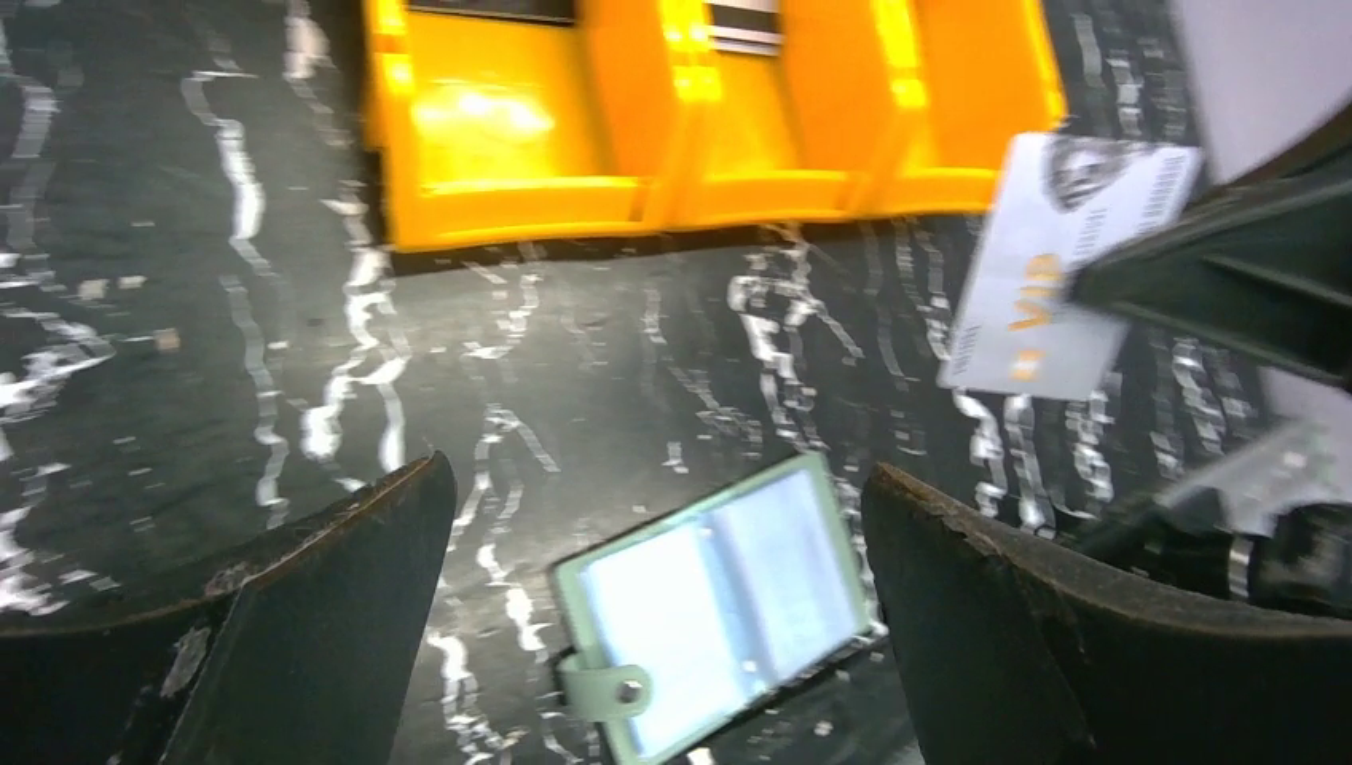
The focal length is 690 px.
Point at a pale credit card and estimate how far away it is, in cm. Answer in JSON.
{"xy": [1091, 190], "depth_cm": 20.7}
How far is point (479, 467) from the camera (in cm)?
30.2
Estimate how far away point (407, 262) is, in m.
0.30
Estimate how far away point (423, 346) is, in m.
0.30
